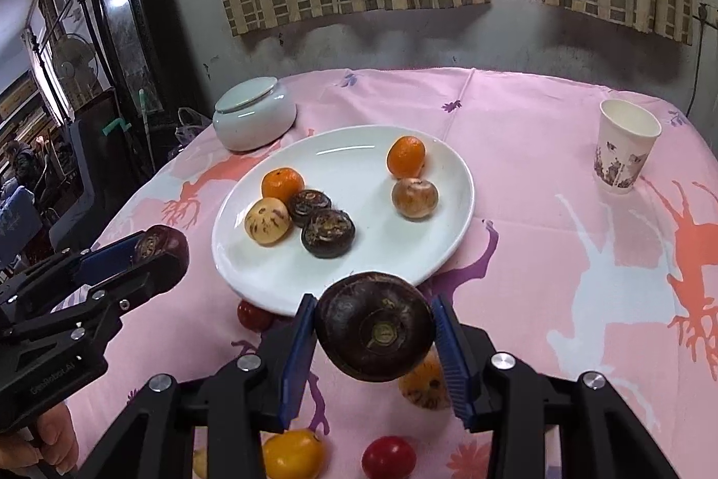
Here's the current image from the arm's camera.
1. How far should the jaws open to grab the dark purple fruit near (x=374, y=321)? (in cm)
It measures about 3.9 cm.
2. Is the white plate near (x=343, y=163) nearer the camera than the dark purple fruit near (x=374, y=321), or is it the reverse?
It looks like the dark purple fruit is nearer.
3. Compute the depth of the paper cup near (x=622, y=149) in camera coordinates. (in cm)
That's 22.9 cm.
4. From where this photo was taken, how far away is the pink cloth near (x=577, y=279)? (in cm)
21.7 cm or so.
